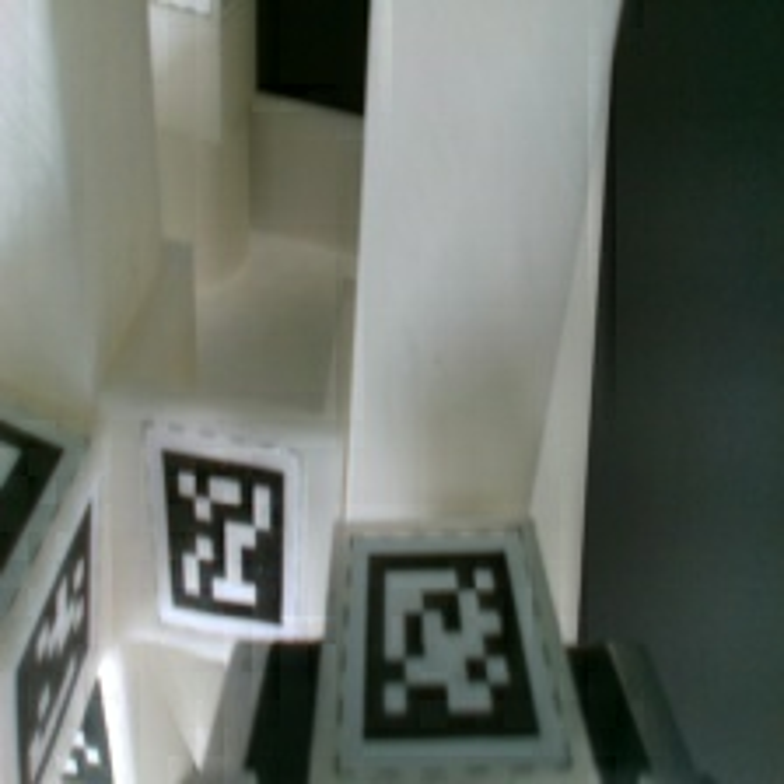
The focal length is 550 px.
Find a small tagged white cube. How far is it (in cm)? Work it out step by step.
Location: (225, 512)
Opposite edges: (155, 533), (299, 533)
Span in pixels = 299 - 155 = 144 px
True span ≈ 2.4 cm
Depth = focal length · true span / span in pixels = 550 · 2.4 / 144 = 9.2 cm
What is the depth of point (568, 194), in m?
0.077
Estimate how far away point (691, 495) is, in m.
0.207
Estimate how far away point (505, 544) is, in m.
0.072
